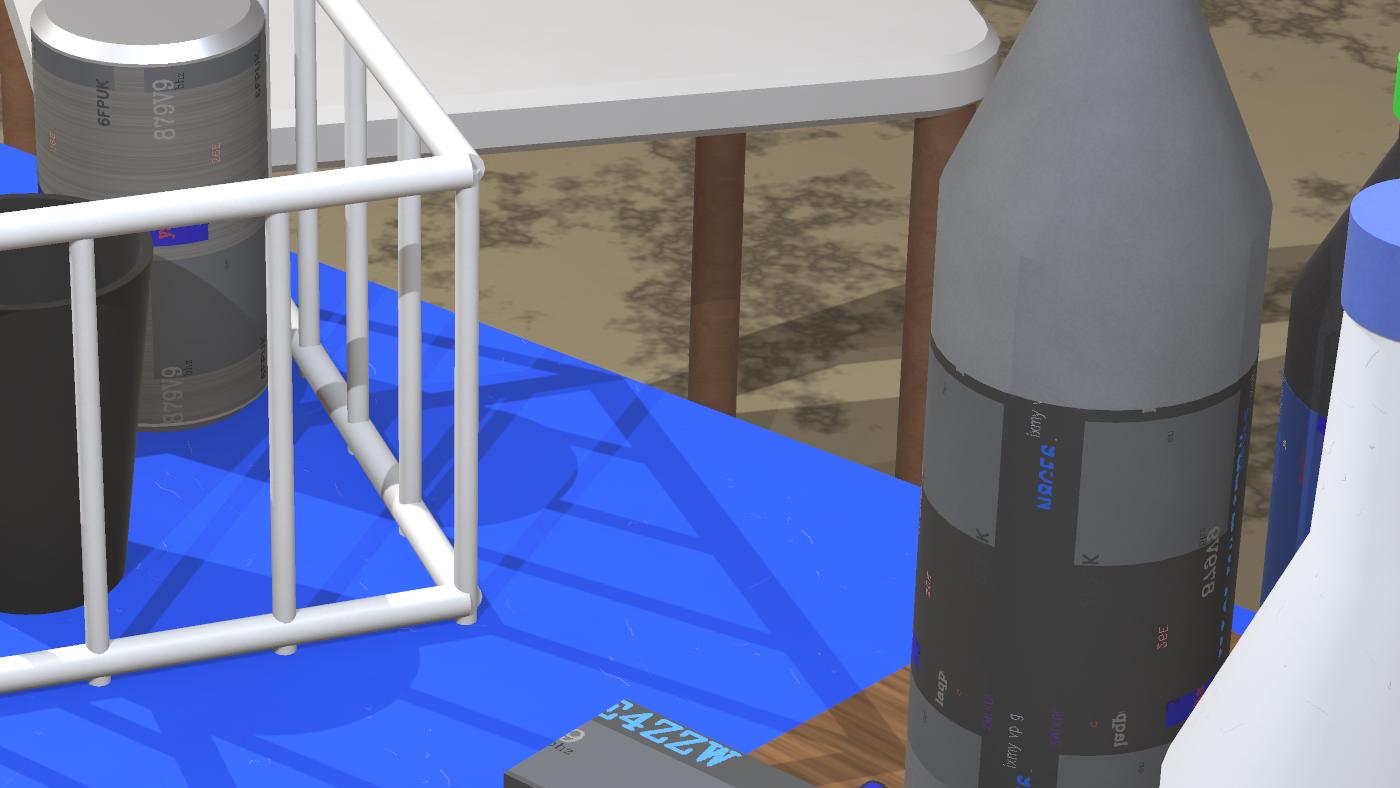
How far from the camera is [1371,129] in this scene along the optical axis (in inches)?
121.82

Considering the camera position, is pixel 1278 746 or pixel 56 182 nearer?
pixel 1278 746

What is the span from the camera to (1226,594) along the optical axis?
1050 mm

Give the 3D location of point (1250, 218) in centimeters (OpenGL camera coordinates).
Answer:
(12.3, 3.9, -100.2)

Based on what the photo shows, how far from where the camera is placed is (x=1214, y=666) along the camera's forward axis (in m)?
1.056

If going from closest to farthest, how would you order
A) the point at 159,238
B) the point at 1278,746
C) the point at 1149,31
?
1. the point at 1278,746
2. the point at 1149,31
3. the point at 159,238

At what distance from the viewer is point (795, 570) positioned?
123.6 centimetres

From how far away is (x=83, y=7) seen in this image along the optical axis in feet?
4.137

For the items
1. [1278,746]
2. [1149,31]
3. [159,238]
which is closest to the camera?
[1278,746]

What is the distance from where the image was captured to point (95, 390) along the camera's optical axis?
1.133 meters

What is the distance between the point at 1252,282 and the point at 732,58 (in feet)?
3.378

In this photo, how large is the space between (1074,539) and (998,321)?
0.055 metres

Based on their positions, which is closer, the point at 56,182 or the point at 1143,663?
the point at 1143,663

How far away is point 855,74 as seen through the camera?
202.3 centimetres

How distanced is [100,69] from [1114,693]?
14.43 inches

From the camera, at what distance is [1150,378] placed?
100.1 centimetres

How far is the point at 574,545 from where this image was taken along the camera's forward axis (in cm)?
124.5

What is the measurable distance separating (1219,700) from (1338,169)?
2.280 meters

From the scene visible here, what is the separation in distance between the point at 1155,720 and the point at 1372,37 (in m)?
2.248

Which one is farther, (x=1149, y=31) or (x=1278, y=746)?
(x=1149, y=31)

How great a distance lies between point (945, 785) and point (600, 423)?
10.61 inches

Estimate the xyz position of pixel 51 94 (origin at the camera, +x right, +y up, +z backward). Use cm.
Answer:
(-18.2, 8.4, -125.4)

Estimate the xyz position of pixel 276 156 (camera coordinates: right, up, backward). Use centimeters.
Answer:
(-18.6, 10.4, -196.5)
